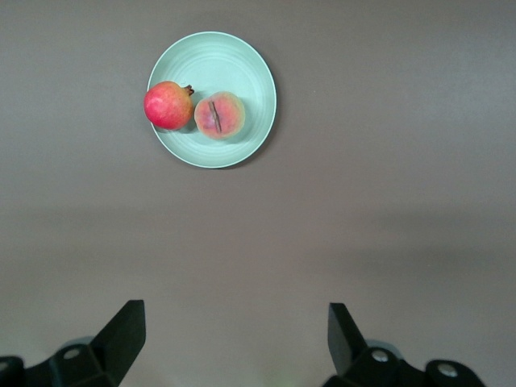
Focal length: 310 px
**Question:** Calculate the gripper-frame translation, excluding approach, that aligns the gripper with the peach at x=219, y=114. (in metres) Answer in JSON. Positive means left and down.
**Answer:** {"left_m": 0.049, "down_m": -0.146}

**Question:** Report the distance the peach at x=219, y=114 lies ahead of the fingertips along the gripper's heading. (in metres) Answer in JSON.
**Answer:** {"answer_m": 0.341}

